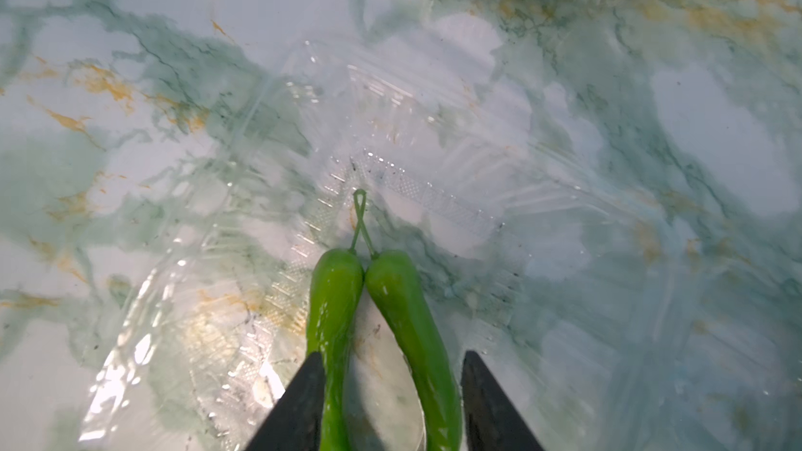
the container at column 563, row 287 forward separation from the jaw tips along the approach axis - 5.1 centimeters
the container at column 563, row 287 L/R of the jaws - Right
